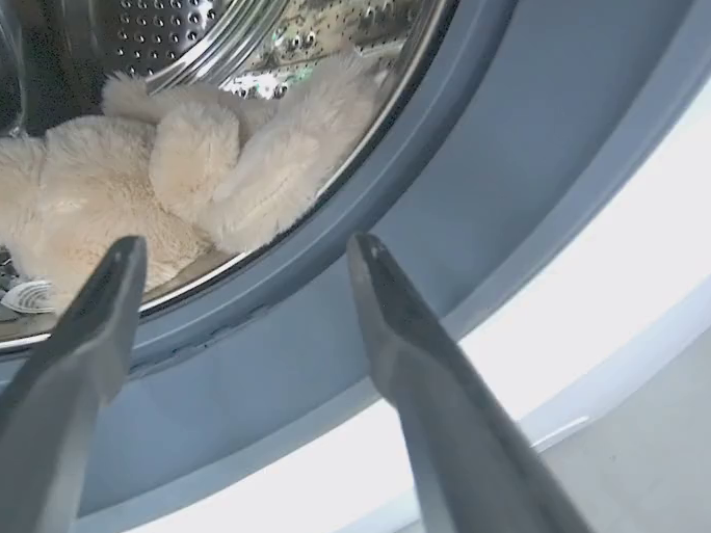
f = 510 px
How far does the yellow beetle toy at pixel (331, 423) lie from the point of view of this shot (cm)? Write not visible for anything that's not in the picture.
not visible
